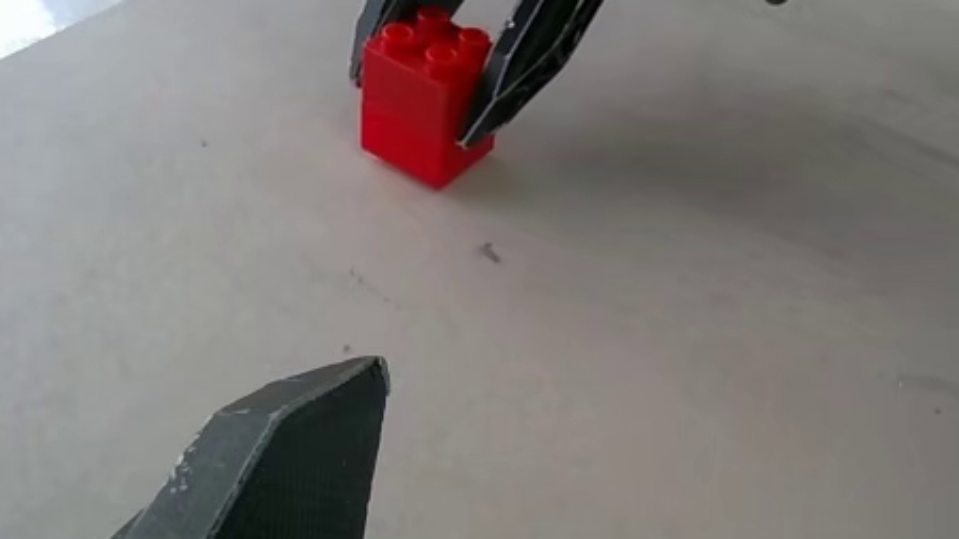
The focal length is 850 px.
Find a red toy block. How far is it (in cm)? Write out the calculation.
Location: (423, 64)
Edge pixels: (427, 9), (427, 184)
Size in pixels = 184 − 9 = 175 px
Real size ≈ 5.0 cm
Distance from the camera = focal length × real size ÷ size in pixels = 850 × 5.0 ÷ 175 = 24.3 cm
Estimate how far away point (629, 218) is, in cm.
24.4
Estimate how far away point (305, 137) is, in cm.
24.0
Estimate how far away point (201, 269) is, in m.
0.202
